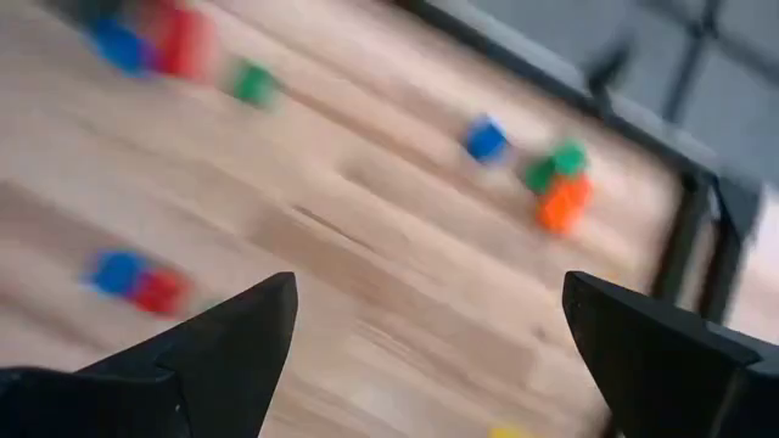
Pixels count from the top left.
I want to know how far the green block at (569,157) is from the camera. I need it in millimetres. ~351 millimetres
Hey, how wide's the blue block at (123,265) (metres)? ~0.034 metres
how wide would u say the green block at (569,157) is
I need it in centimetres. ~3.3 centimetres
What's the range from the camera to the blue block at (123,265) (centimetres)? ~30.9 centimetres
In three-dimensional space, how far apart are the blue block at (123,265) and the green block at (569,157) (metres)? ~0.382 metres
